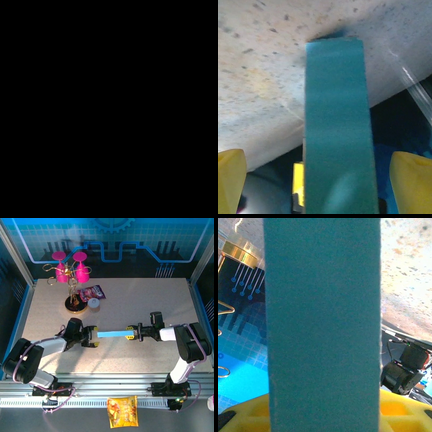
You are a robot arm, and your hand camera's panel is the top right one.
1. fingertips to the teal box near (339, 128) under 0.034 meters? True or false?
True.
